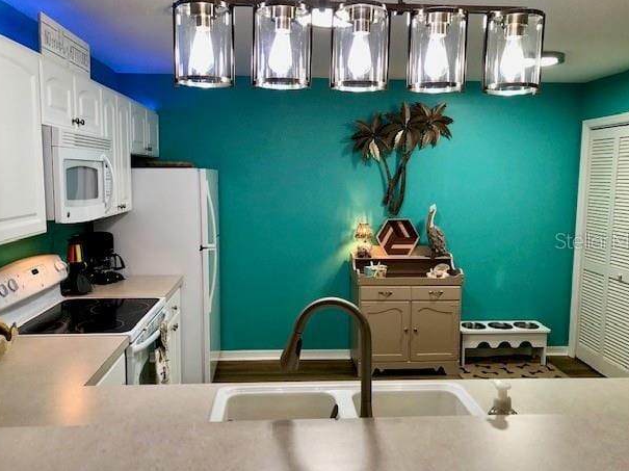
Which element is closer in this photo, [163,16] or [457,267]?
[163,16]

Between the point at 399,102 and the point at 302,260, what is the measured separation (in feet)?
5.16

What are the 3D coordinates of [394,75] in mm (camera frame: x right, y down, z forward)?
(645, -1290, 4169)

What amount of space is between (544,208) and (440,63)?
366 centimetres

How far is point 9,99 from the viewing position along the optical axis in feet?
6.59

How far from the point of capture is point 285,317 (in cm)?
452

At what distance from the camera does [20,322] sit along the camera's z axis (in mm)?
2555

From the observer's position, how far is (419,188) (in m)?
4.45

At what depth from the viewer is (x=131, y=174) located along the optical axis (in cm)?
358

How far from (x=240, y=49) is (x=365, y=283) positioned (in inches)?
75.1

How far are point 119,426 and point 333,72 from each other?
0.93 meters

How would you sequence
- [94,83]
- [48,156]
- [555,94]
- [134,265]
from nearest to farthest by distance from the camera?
[48,156] < [94,83] < [134,265] < [555,94]

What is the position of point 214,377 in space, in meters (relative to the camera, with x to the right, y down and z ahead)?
(-0.79, 1.12, 4.08)

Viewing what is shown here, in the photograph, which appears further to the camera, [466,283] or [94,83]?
[466,283]

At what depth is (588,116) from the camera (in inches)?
172

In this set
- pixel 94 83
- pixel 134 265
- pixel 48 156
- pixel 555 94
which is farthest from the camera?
pixel 555 94

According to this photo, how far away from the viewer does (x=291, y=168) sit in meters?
4.39

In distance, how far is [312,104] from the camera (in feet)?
14.2

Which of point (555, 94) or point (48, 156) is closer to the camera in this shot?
point (48, 156)

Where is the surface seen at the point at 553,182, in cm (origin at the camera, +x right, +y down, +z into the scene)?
(210, -47, 452)

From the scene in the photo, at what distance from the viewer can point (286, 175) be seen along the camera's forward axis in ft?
14.4

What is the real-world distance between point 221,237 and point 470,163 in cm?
223

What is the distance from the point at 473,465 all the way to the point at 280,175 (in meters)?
3.68
